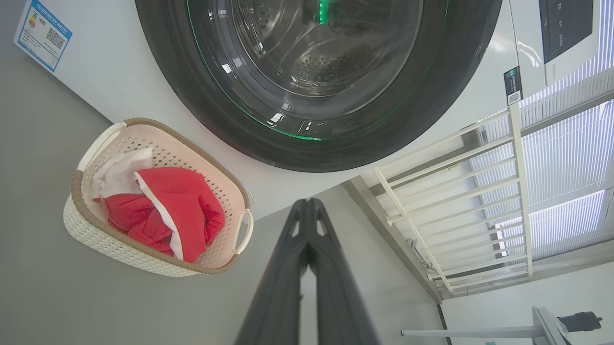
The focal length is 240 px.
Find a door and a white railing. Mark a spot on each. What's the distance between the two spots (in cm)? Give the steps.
Door: pixel (432, 95), depth ≈ 35.1 cm
White railing: pixel (522, 191), depth ≈ 156.1 cm
Offset across the image ≈ 131.8 cm
Depth offset = 156.1 - 35.1 = 121.0 cm
Straight-line distance = sqrt(offset across the image^2 + depth offset^2) = sqrt(131.8^2 + 121.0^2) = 178.9 cm
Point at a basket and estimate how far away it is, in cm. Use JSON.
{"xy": [120, 247], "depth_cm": 33.2}
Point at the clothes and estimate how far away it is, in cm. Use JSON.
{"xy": [172, 205], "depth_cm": 38.3}
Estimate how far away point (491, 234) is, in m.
1.878
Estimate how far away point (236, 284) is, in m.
0.569
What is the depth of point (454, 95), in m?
0.342
